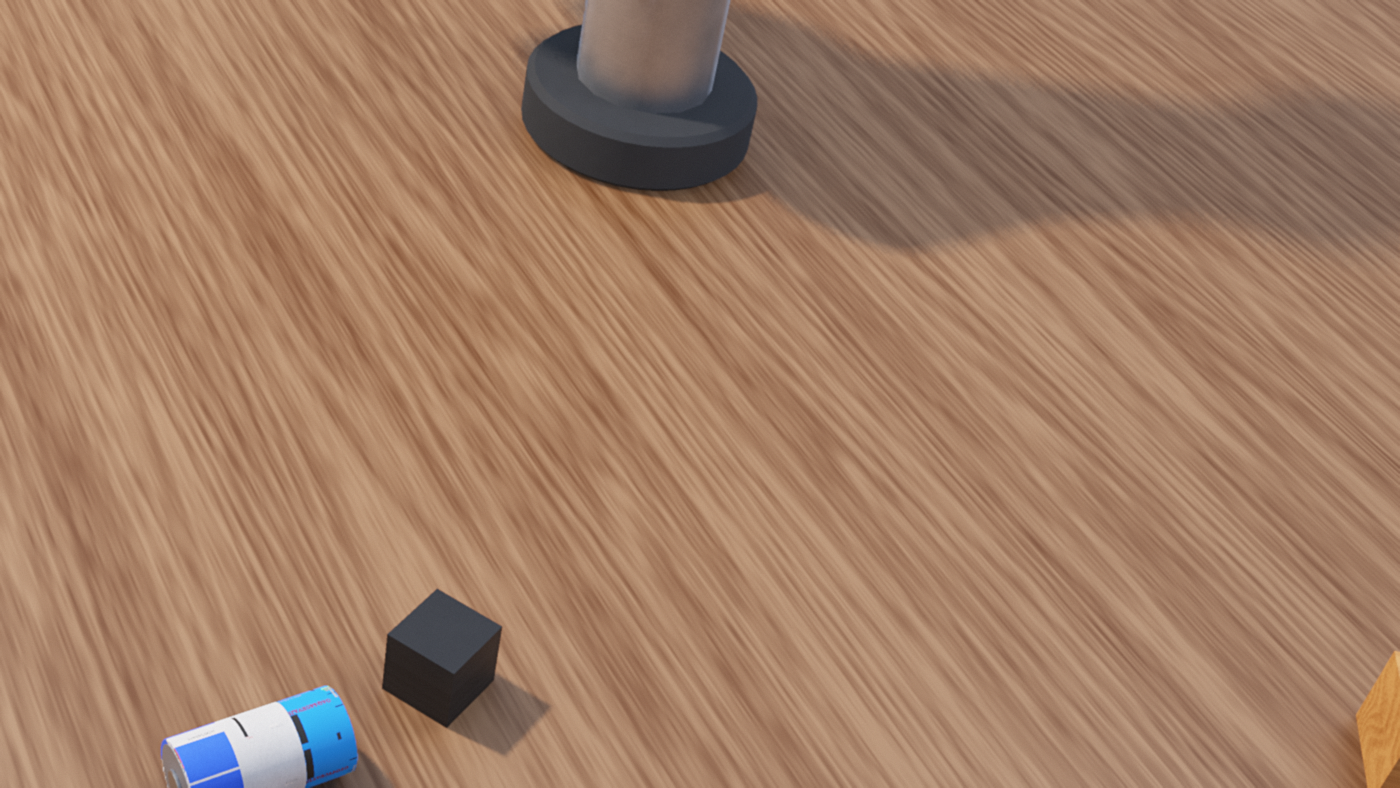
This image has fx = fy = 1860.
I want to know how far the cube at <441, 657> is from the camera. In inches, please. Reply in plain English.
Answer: Somewhere near 27.5 inches.
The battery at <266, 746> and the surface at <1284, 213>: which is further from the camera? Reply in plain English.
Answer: the surface at <1284, 213>
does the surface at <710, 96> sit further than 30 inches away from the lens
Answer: yes
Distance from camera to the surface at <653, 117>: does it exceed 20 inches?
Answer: yes
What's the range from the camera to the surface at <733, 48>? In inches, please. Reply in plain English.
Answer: About 45.7 inches.
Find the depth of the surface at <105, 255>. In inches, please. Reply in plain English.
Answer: Somewhere near 35.3 inches.
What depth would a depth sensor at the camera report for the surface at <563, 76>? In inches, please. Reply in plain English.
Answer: Maybe 40.6 inches.
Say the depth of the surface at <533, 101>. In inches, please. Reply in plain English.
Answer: It's roughly 40.3 inches from the lens.
